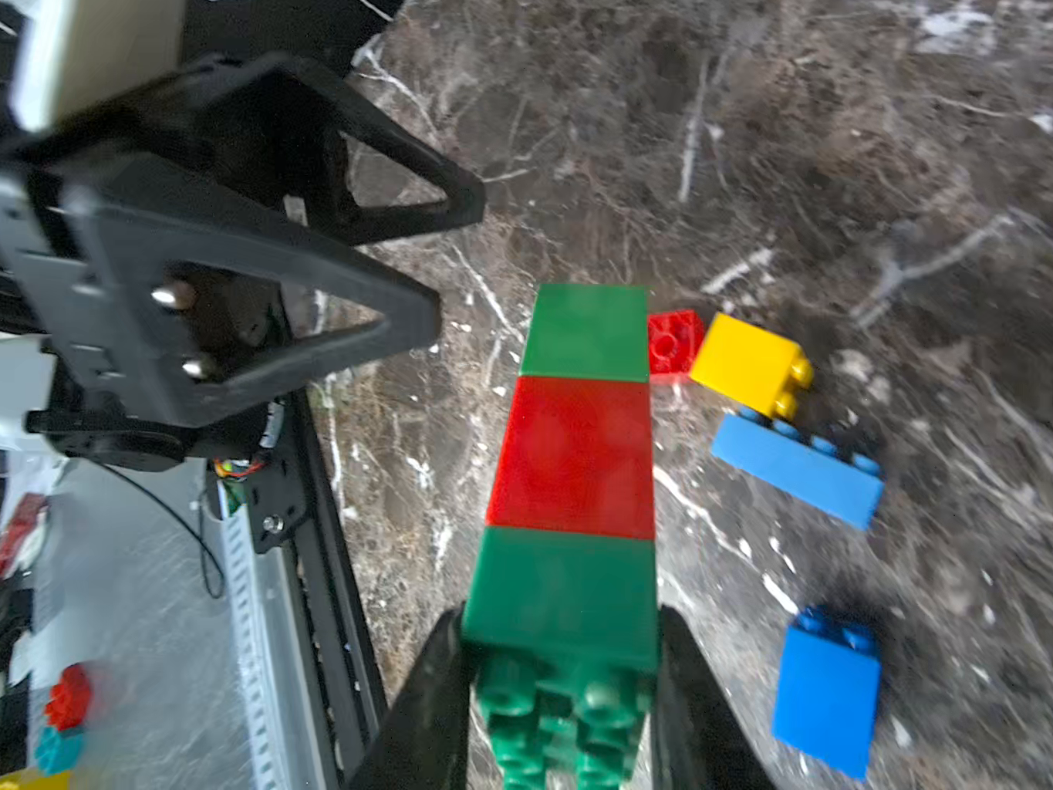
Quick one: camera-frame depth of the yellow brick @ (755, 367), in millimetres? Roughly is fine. 230
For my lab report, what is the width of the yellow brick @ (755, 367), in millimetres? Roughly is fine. 32
